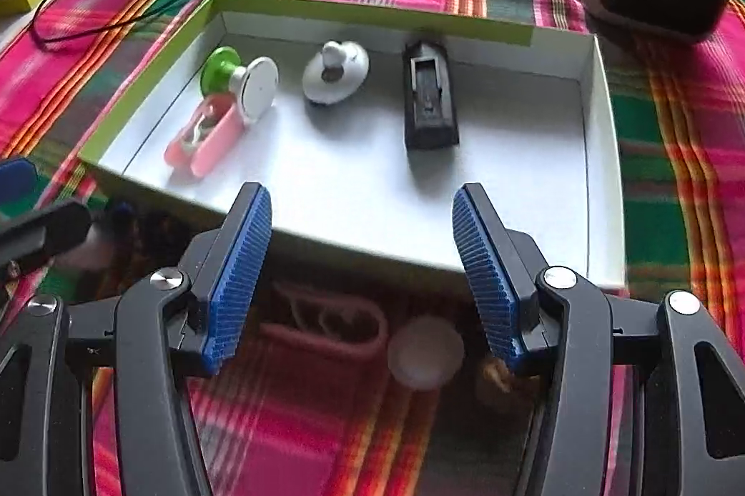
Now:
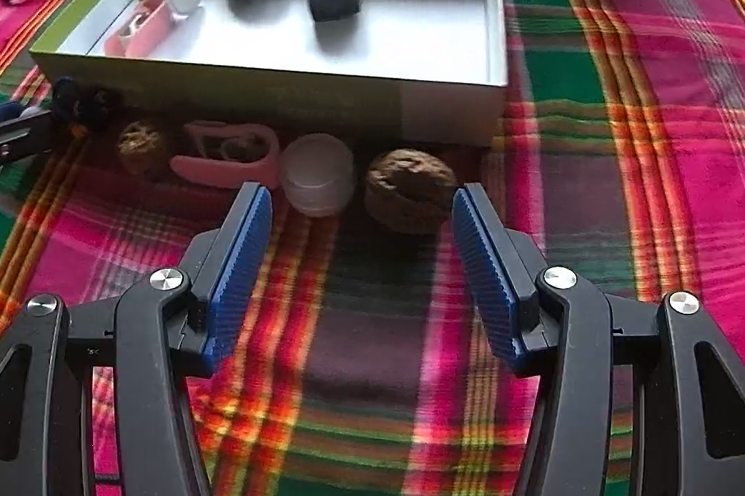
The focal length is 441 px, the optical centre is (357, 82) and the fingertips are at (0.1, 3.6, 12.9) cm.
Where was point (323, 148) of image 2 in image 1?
[435, 337]
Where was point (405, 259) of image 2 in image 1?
[501, 431]
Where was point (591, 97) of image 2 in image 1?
[677, 257]
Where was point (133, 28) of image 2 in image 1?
[197, 132]
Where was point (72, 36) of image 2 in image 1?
[124, 130]
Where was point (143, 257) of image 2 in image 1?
[230, 415]
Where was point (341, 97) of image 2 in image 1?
[459, 283]
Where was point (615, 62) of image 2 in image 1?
[700, 214]
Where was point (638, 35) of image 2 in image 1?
[722, 180]
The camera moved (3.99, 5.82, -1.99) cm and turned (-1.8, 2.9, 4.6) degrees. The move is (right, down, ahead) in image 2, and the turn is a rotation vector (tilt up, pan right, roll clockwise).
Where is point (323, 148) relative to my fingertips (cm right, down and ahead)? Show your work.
Same point in image 1: (435, 337)
Lens distortion: too large to triangulate
Depth by eye ~ 16.0 cm
Right of the camera = (x - centre x) * depth / focal length = (323 - 357) * 16.0 / 441 = -1.2 cm
Down from the camera = (y - centre y) * depth / focal length = (148 - 82) * 16.0 / 441 = 2.4 cm
From the fingertips = (right, down, depth) - fingertips = (-1.2, 2.4, 16.0) - (0.1, 3.6, 12.9) = (-1.3, -1.2, 3.1) cm
Would the fingertips close on that exact spot? no
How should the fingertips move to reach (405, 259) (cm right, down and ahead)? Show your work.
Same point in image 1: (501, 431)
Lens distortion: too large to triangulate
Depth by eye ~ 14.4 cm
Right of the camera ~ 1.7 cm
Down from the camera ~ 6.2 cm
From the fingertips = (right, down, depth) - fingertips = (1.7, 6.2, 14.4) - (0.1, 3.6, 12.9) = (1.6, 2.6, 1.5) cm
Would the fingertips close on that exact spot? no
